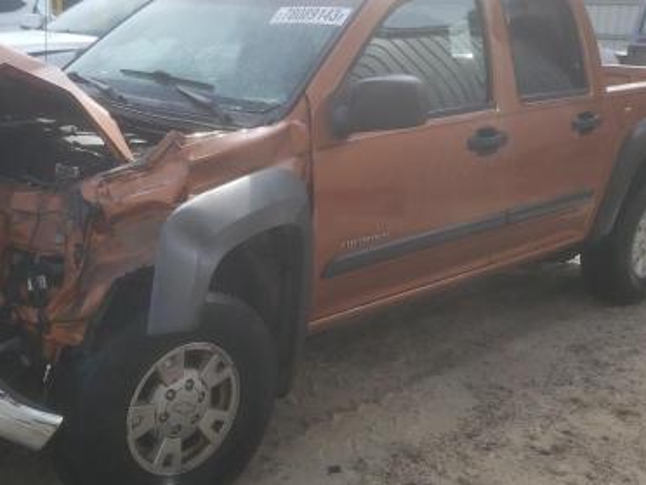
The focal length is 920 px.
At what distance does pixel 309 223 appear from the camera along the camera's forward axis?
10.7 feet

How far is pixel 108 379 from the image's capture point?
2656 millimetres

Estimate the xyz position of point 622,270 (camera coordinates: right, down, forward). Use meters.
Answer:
(1.69, 0.16, 5.35)

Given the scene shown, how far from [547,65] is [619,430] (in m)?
1.80

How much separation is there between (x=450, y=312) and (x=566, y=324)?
636 mm

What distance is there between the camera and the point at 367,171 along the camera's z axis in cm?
354

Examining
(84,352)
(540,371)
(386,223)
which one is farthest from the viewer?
(540,371)

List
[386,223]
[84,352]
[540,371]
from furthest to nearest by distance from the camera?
[540,371] → [386,223] → [84,352]

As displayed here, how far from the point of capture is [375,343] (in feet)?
15.5

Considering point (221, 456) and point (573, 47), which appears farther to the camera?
point (573, 47)

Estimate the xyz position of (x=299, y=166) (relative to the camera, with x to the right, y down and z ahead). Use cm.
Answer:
(-8, -27, 326)

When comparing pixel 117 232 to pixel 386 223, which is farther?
pixel 386 223

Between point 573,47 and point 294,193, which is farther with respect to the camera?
point 573,47

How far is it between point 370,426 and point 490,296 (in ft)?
6.64

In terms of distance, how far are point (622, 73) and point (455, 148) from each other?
2816 millimetres

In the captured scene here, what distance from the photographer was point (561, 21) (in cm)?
480

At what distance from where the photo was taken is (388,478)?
3.42m

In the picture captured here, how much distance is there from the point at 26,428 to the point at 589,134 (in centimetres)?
336

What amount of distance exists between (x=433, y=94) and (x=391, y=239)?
0.67 metres

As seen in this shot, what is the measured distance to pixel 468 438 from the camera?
378 cm

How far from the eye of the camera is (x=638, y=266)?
5522 millimetres

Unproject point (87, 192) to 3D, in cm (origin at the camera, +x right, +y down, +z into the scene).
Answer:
(-68, -15, 262)

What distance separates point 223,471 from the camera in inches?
122
